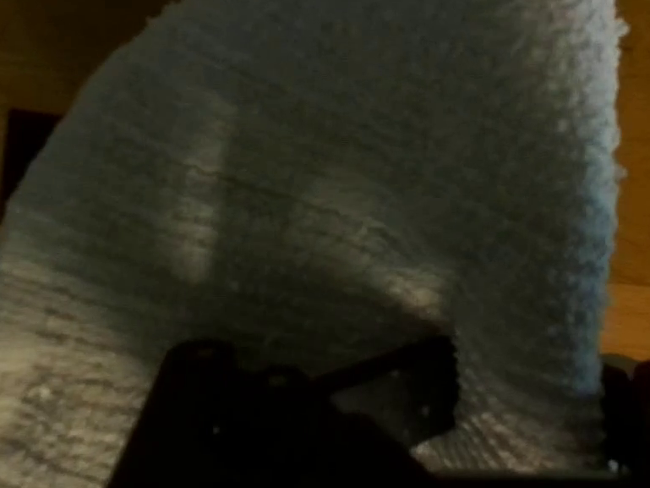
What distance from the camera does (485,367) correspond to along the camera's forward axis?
135 mm

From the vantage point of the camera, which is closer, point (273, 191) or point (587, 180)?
point (587, 180)

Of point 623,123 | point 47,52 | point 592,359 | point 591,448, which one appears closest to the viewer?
point 591,448

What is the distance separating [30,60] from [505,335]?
0.236 metres

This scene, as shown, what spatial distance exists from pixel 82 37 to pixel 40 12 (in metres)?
0.020

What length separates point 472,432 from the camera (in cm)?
9.5

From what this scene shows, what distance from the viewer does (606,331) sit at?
1.031 feet

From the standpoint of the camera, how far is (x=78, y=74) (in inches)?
10.77

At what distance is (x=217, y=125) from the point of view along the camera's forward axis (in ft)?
0.513

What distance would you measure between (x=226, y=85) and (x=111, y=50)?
143 millimetres

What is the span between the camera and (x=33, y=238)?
0.506 feet

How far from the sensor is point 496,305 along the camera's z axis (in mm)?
136

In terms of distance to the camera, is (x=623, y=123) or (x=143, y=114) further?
(x=623, y=123)

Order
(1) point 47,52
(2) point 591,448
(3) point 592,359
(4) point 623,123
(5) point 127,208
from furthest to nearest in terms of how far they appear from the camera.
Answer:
(4) point 623,123, (1) point 47,52, (5) point 127,208, (3) point 592,359, (2) point 591,448

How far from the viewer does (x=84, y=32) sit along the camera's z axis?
0.892 ft

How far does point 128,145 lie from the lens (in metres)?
0.156

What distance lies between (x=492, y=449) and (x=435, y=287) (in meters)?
0.038

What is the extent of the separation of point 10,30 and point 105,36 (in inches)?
1.53

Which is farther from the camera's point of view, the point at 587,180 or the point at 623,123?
the point at 623,123

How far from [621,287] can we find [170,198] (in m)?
0.247

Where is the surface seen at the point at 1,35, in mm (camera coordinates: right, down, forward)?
(-138, -89, 269)

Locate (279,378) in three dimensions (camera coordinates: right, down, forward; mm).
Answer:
(-9, 26, 119)

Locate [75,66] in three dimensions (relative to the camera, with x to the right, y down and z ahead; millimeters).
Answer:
(-109, -77, 273)
